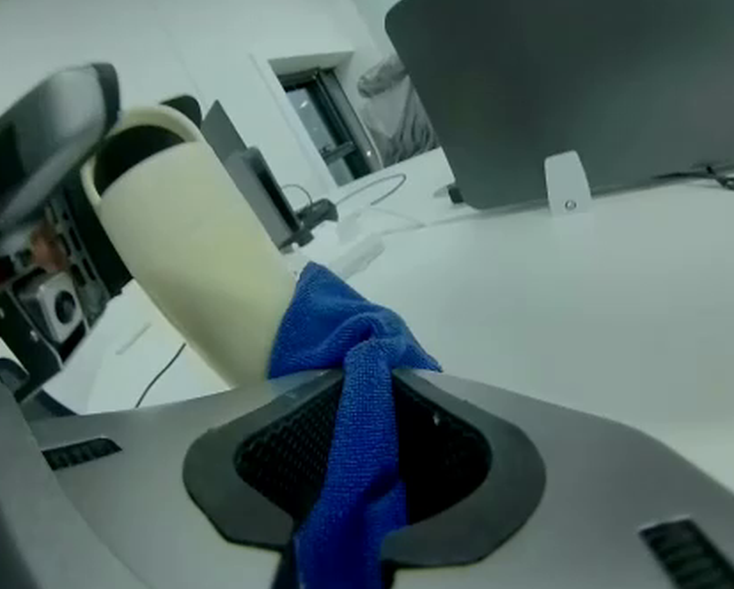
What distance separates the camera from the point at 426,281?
273mm

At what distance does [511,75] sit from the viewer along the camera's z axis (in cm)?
16.8

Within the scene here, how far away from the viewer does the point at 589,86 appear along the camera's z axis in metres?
0.14

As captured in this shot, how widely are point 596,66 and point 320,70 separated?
9.211 ft

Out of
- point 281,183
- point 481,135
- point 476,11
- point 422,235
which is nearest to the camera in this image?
point 476,11

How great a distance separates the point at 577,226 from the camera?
0.680 feet

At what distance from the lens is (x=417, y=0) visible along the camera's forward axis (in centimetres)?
15.0

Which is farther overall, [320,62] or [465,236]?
[320,62]

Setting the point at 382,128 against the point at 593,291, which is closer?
the point at 593,291

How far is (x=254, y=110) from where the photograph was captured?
55.05 inches

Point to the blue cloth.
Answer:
(353, 471)

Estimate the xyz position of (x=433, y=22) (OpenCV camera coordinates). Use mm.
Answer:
(62, -242, 161)

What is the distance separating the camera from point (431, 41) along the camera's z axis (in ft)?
0.58

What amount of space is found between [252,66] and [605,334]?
217.2 centimetres

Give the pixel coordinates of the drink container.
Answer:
[188, 254]

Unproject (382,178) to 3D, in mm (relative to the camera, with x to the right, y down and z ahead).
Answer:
(53, -398, 860)

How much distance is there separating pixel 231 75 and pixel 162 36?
51.0cm

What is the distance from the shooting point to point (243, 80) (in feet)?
4.29

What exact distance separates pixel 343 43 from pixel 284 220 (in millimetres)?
2609
